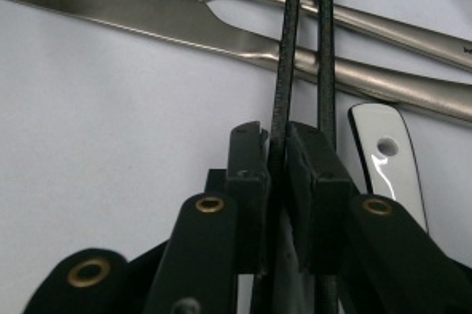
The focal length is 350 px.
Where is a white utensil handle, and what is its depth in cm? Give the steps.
Pixel: (383, 164)
Endpoints: (368, 173), (413, 162)
Size in pixels = sqrt((413 - 368)^2 + (173 - 162)^2) = 46 px
Actual size: about 1.3 cm
Depth = focal length * actual size / size in pixels = 350 * 1.3 / 46 = 9.9 cm
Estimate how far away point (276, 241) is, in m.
0.083
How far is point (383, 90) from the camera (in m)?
0.117
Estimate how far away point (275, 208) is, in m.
0.087
